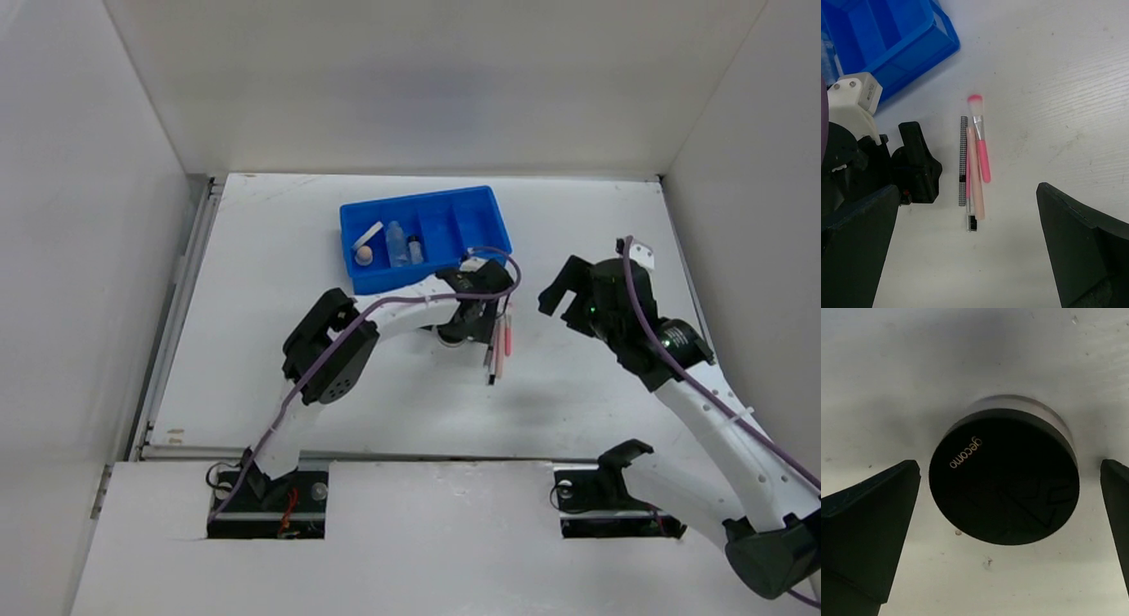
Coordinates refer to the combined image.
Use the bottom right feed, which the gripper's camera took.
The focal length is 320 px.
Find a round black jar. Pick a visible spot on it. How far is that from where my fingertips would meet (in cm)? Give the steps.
Where the fingertips would meet: at (1007, 466), depth ≈ 14.9 cm
Round black jar: at (1003, 490), depth ≈ 13.0 cm
Ahead = object depth − fingertip depth = 13.0 − 14.9 = -1.9 cm
Right of the fingertips ≈ -0.1 cm
Down from the fingertips ≈ 0.8 cm
Total distance = √(ahead² + right² + down²) = √((-1.9)² + (-0.1)² + 0.8²) = 2.1 cm
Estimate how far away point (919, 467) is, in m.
0.150
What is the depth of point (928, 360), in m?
0.137
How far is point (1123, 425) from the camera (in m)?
0.140
